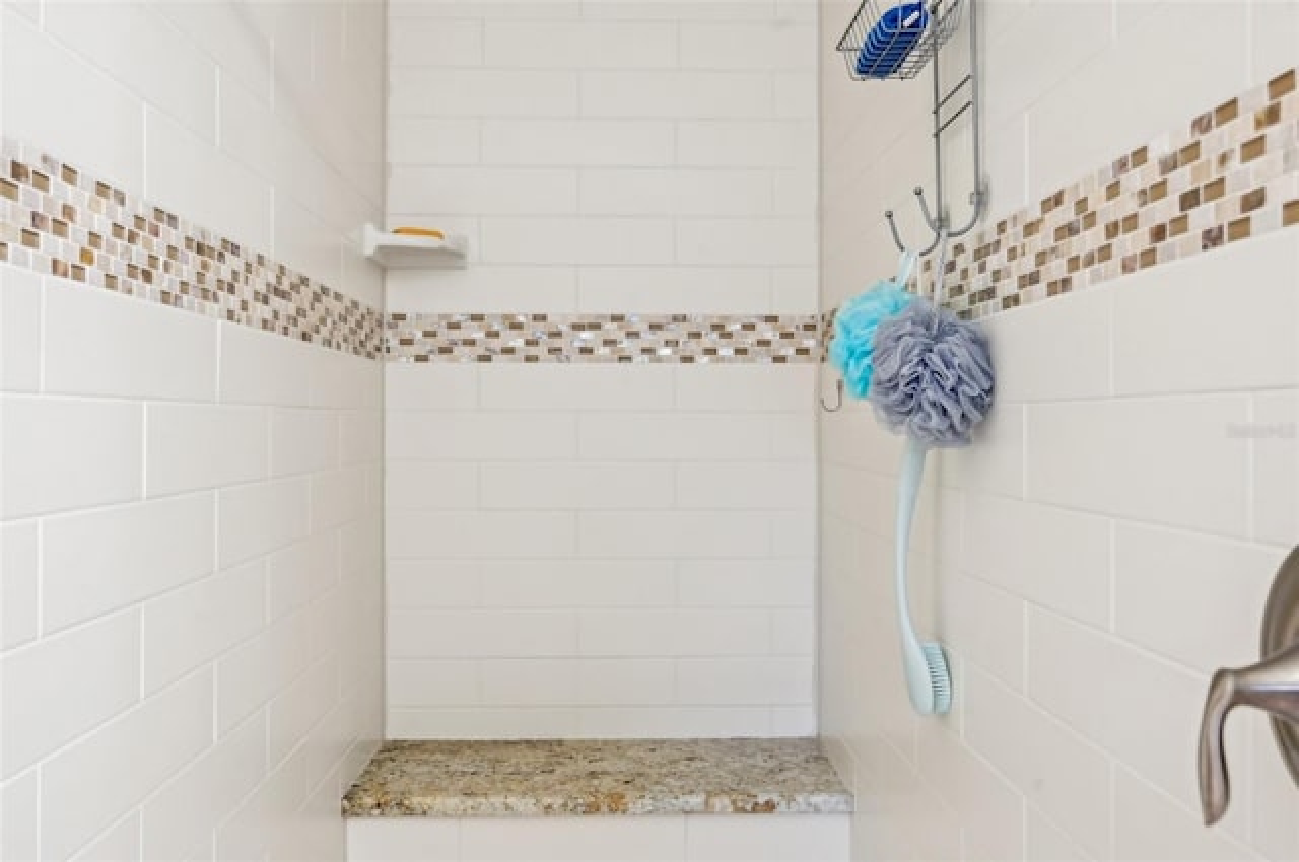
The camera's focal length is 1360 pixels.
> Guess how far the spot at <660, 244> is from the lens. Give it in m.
2.52 meters
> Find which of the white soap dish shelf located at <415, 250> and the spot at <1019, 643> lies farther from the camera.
the white soap dish shelf located at <415, 250>
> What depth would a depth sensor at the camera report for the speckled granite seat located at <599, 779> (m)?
2.32 meters
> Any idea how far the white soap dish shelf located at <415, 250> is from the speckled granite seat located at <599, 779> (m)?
0.97 meters
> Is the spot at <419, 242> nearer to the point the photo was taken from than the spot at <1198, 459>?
nope
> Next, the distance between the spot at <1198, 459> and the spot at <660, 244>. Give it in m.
1.34 meters
